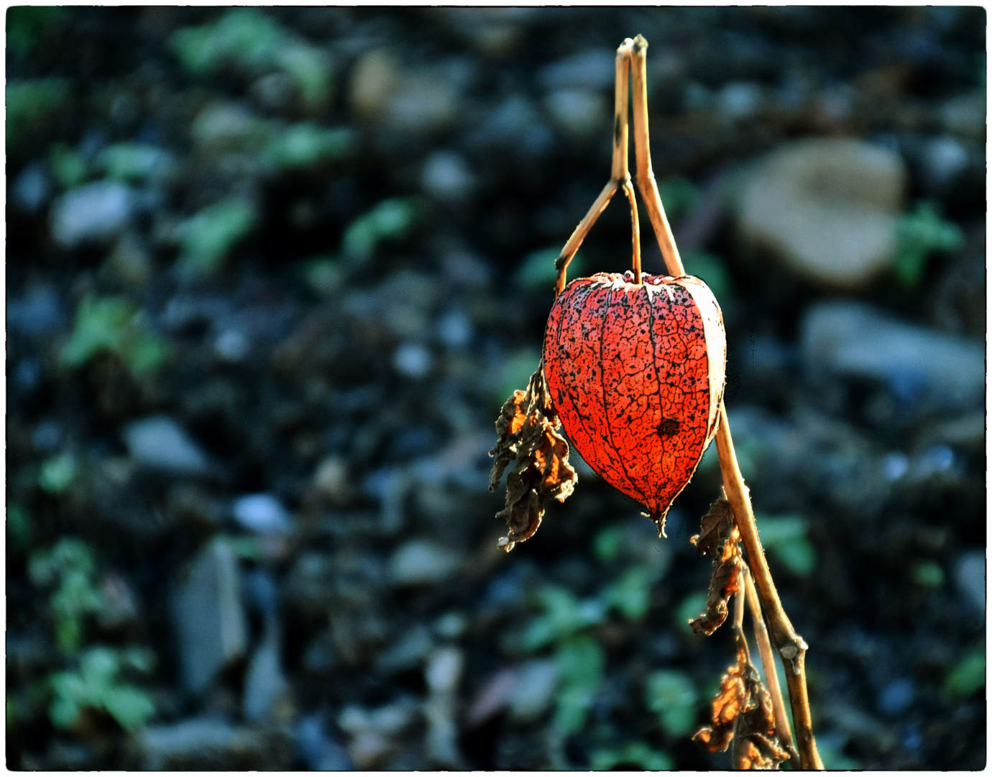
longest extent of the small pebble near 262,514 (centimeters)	2
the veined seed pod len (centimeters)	5
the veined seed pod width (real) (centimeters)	3
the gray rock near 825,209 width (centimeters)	6
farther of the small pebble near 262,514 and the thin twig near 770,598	small pebble
